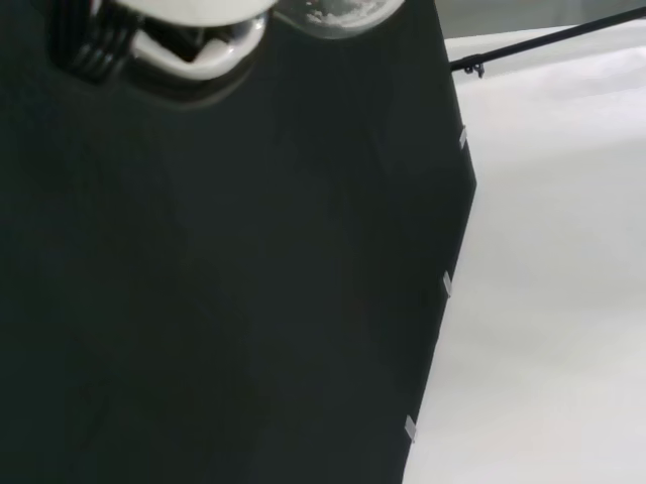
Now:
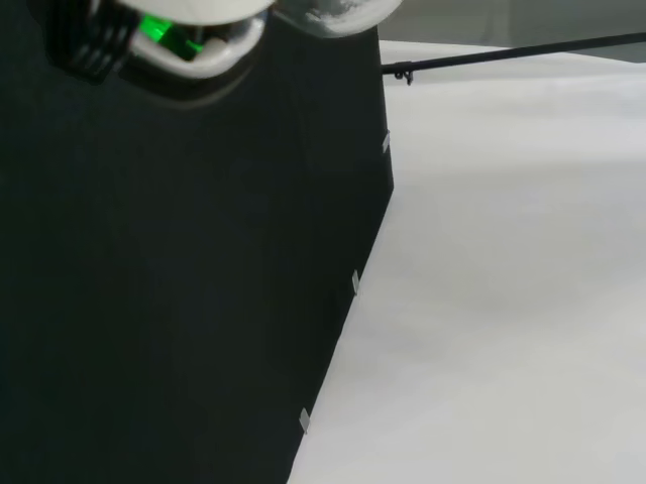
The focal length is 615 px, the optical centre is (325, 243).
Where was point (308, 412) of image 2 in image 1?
[413, 420]
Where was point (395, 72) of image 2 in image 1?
[464, 66]
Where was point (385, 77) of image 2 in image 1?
[454, 73]
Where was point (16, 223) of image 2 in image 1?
[106, 245]
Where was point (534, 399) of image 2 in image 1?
out of view
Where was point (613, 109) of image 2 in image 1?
out of view
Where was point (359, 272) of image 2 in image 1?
[450, 273]
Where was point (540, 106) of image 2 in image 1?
[625, 79]
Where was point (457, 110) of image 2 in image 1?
[535, 96]
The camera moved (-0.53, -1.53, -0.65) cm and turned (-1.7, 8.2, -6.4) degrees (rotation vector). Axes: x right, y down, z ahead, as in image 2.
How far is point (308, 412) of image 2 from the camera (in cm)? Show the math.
Match in image 1: (413, 420)
Lens distortion: small
Corrected for the turn = (413, 420) rotated by (1.7, -8.2, 6.4) degrees = (305, 403)
Parallax in y = 403 - 412 = -9 px, too small to triangulate
Depth ≈ 85.5 cm
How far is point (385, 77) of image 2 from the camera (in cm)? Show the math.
Match in image 1: (454, 73)
Lens distortion: small
Corrected for the turn = (454, 73) rotated by (1.7, -8.2, 6.4) degrees = (384, 68)
Parallax in y = 68 - 77 = -9 px, too small to triangulate
Depth ≈ 135.0 cm
